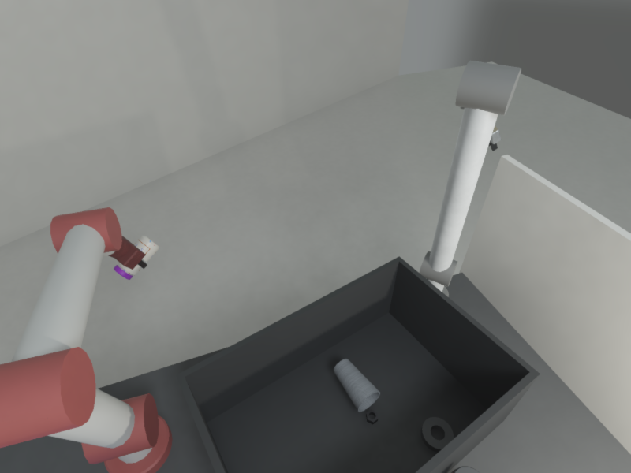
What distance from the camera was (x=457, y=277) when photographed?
3.996 feet

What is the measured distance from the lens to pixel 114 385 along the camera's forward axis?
37.44 inches

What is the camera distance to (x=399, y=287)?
1014 millimetres

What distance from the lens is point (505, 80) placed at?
615mm

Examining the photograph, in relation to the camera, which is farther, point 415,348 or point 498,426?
point 415,348

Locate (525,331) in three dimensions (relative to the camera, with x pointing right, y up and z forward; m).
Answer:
(0.584, -0.264, 1.030)

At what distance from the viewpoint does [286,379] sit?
0.956 metres

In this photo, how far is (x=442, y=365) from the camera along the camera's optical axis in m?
0.980

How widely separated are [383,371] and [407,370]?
0.062 meters

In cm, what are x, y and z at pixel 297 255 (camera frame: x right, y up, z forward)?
(-12.2, -13.3, 255.5)

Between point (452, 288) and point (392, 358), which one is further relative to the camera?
point (452, 288)

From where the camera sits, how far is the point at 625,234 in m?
0.727

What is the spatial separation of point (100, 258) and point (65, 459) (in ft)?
1.520

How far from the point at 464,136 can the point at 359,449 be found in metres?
0.707

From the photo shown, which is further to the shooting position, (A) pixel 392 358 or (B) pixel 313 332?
(A) pixel 392 358

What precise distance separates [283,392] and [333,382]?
0.128 metres

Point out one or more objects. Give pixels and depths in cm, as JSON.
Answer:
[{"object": "cup", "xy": [356, 385], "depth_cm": 87.9}]

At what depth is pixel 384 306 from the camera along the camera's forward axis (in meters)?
1.072
